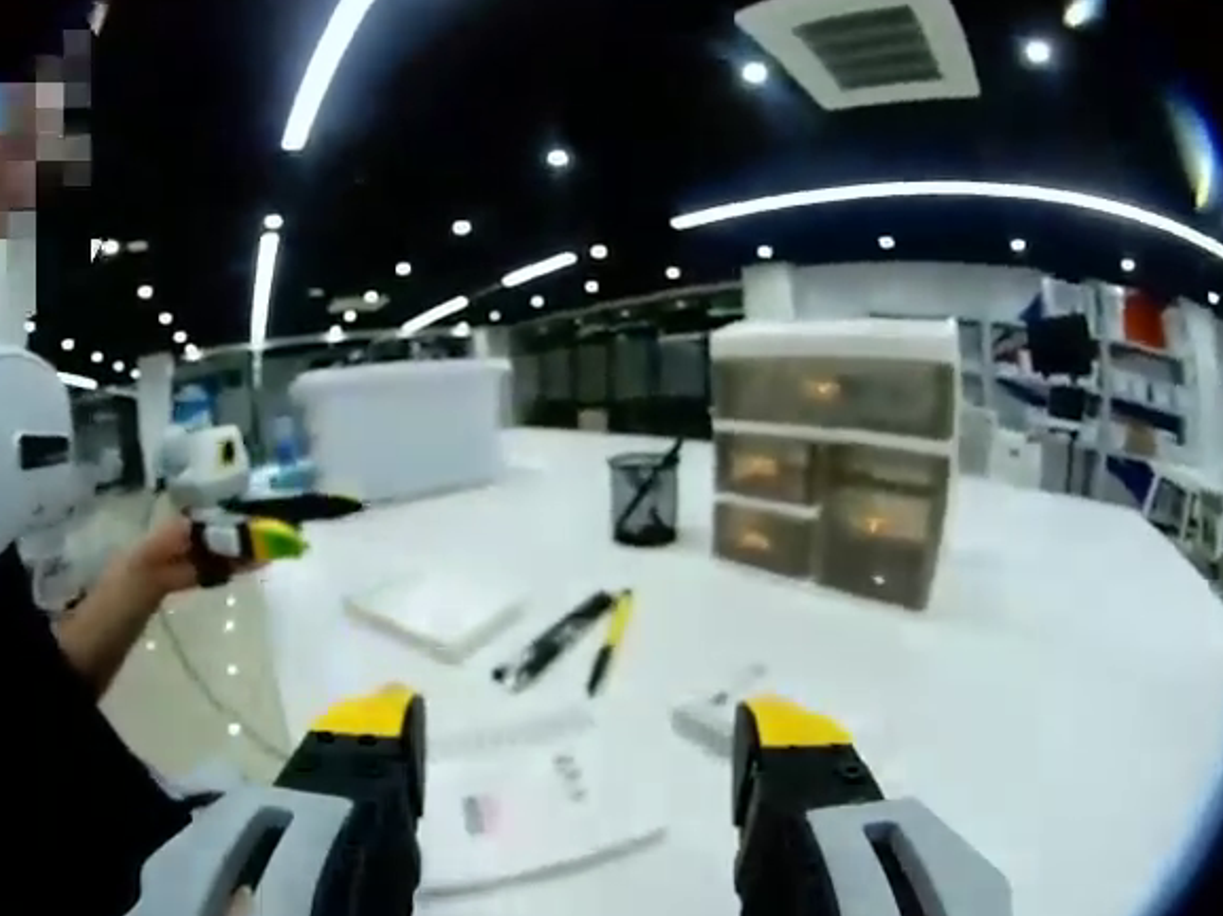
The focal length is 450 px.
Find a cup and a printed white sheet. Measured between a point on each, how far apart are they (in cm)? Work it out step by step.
Cup: pixel (646, 500), depth: about 49.2 cm
Printed white sheet: pixel (536, 804), depth: about 16.3 cm
Gap in the image plane: about 15.8 cm
Depth gap = 49.2 - 16.3 = 32.9 cm
Straight-line distance = sqrt(gap in the image plane^2 + depth gap^2) = sqrt(15.8^2 + 32.9^2) = 36.5 cm
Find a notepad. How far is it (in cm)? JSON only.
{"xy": [436, 606], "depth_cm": 34.5}
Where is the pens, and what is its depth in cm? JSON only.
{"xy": [570, 635], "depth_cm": 31.4}
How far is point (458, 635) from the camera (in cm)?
30.0
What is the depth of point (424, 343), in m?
5.421
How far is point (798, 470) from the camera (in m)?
0.352
